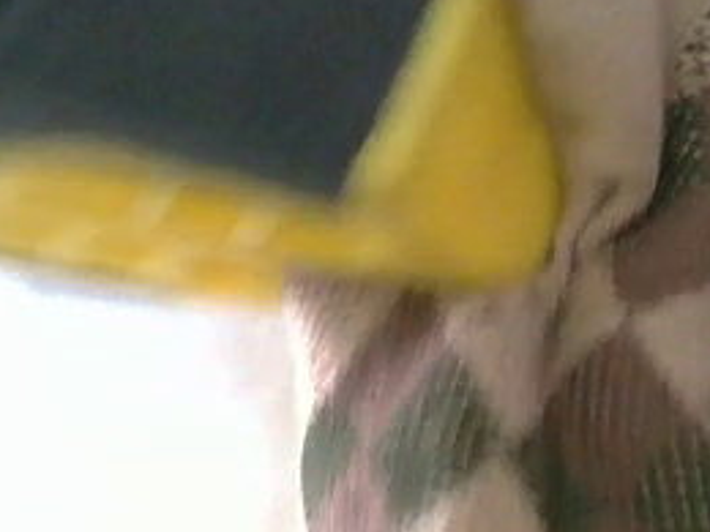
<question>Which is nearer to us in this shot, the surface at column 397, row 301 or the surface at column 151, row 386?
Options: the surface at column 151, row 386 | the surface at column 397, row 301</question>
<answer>the surface at column 397, row 301</answer>
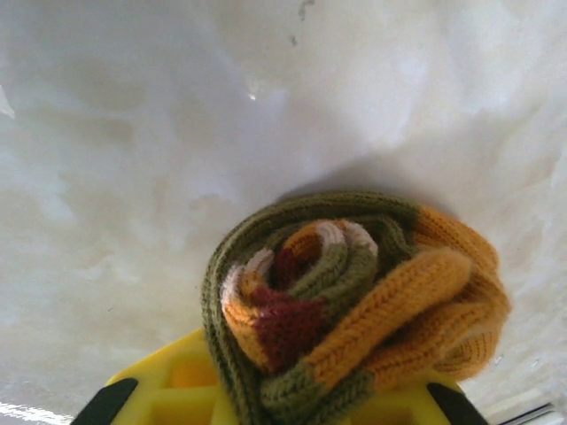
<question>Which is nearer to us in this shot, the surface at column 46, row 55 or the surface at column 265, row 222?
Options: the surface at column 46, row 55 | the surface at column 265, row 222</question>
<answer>the surface at column 46, row 55</answer>
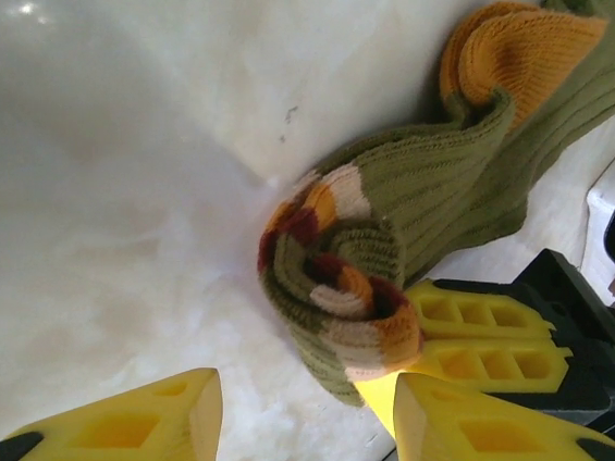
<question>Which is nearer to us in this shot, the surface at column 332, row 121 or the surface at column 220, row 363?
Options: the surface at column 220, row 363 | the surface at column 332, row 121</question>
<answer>the surface at column 332, row 121</answer>
